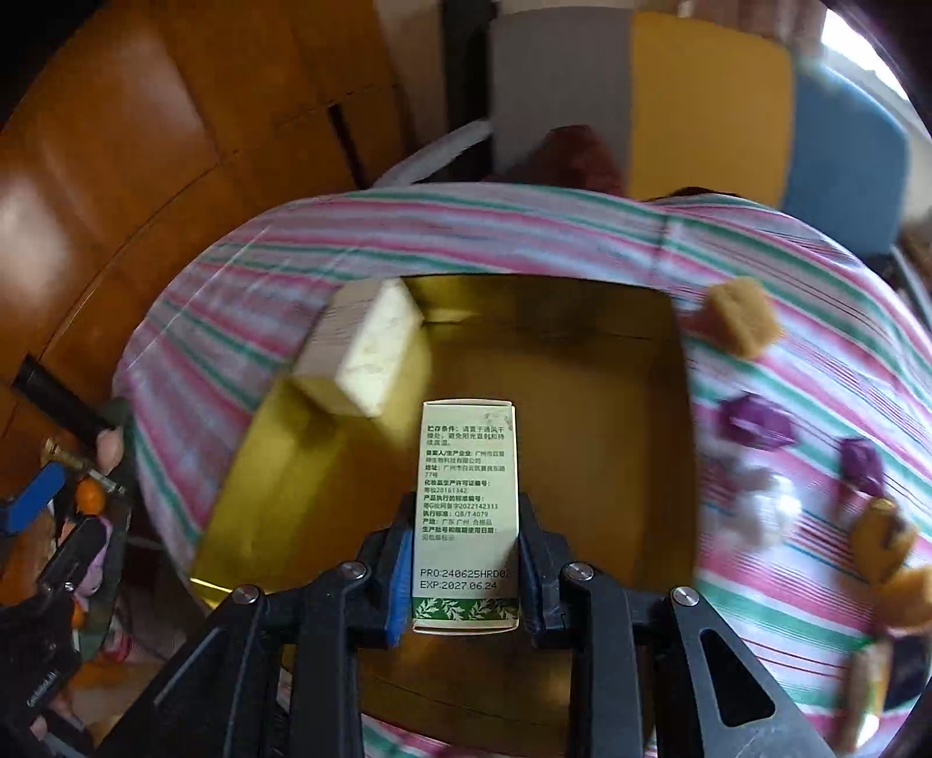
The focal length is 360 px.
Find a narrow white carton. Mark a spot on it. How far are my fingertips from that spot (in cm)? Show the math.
Where the fingertips would meet: pixel (466, 506), depth: about 12.9 cm
Narrow white carton: pixel (466, 496), depth: about 10.4 cm
Ahead = object depth - fingertip depth = 10.4 - 12.9 = -2.5 cm
Right of the fingertips: about 0.0 cm
Down from the fingertips: about -1.0 cm
Straight-line distance = sqrt(ahead^2 + right^2 + down^2) = sqrt((-2.5)^2 + 0.0^2 + (-1.0)^2) = 2.7 cm
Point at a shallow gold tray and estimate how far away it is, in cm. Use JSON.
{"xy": [612, 466], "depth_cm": 21.4}
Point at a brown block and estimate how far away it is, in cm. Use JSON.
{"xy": [743, 324], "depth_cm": 22.0}
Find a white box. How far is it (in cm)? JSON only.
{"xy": [366, 349], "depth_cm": 24.5}
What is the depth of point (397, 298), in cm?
28.0
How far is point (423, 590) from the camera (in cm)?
9.2
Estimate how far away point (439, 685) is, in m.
0.162
